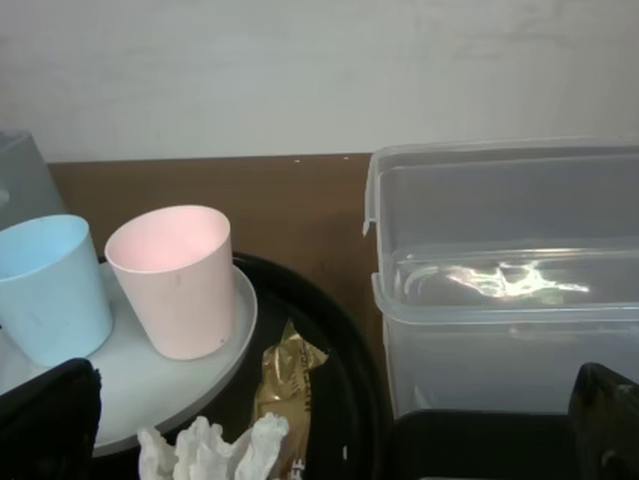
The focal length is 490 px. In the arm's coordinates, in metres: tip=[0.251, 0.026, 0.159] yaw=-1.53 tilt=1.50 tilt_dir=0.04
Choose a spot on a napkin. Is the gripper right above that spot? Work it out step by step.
Napkin: at (208, 455)
Spot straight below the gripper: below the image
Gap right in the image ~ -0.066 m
Gap up in the image ~ 0.070 m
Image right, in the arm's axes = (cos(yaw), sin(yaw)) = (cos(-1.53), sin(-1.53)) = (0.041, -0.999)
Image up, in the arm's axes = (-sin(yaw), cos(yaw)) = (0.999, 0.041)
Move = gap right * image right + gap up * image up = -0.066 * (0.041, -0.999) + 0.070 * (0.999, 0.041) = (0.067, 0.069) m
Target = tip + move = (0.251, 0.026) + (0.067, 0.069) = (0.318, 0.095) m
Length of the move = sqrt(0.067**2 + 0.069**2) = 0.096 m
Lined up (within 0.02 m)? 0.096 >= 0.02, so no
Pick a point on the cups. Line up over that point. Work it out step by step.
Cups: at (174, 276)
Spot straight below the gripper: below the image
Gap right in the image ~ -0.100 m
Gap up in the image ~ 0.160 m
Image right, in the arm's axes = (cos(yaw), sin(yaw)) = (cos(-1.53), sin(-1.53)) = (0.041, -0.999)
Image up, in the arm's axes = (-sin(yaw), cos(yaw)) = (0.999, 0.041)
Move = gap right * image right + gap up * image up = -0.100 * (0.041, -0.999) + 0.160 * (0.999, 0.041) = (0.156, 0.106) m
Target = tip + move = (0.251, 0.026) + (0.156, 0.106) = (0.407, 0.132) m
Length of the move = sqrt(0.156**2 + 0.106**2) = 0.189 m
Lined up before the move (within 0.02 m)? 0.189 >= 0.02, so no
